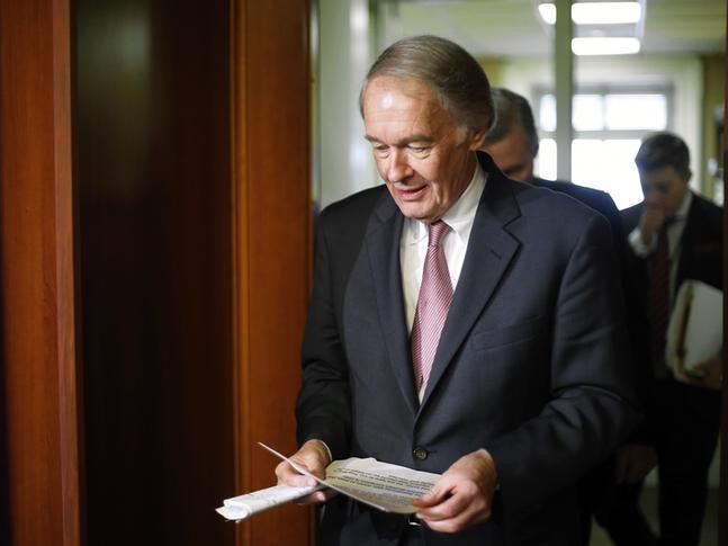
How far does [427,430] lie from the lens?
158 cm

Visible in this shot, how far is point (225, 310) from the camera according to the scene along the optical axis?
2.33m

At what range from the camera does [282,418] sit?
2348 mm

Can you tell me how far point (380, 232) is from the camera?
1.71m

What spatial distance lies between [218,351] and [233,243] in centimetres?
28

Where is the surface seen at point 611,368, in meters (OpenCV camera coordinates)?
(0.42, 0.16, 1.56)

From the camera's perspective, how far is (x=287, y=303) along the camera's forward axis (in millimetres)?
2320

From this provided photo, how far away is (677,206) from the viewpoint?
3154 mm

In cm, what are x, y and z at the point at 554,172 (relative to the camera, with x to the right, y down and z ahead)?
(68, -36, 331)

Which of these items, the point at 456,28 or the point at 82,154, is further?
the point at 456,28

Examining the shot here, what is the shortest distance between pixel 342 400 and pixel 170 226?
715 millimetres

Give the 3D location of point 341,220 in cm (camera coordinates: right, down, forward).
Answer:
(-4, -10, 179)

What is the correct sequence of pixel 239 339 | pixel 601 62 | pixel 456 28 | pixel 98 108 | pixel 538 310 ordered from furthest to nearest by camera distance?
pixel 601 62 > pixel 456 28 > pixel 239 339 > pixel 98 108 > pixel 538 310

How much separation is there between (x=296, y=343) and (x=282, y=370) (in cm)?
8

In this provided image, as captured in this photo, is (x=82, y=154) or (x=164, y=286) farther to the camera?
(x=164, y=286)

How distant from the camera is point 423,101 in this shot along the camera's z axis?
1574 mm

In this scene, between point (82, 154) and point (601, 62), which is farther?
point (601, 62)

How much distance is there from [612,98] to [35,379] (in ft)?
26.4

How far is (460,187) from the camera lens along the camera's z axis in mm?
1674

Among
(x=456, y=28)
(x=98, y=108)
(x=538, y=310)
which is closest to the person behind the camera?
(x=538, y=310)

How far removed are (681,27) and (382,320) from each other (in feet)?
22.3

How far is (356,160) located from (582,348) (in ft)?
5.92

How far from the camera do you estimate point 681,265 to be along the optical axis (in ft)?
10.2
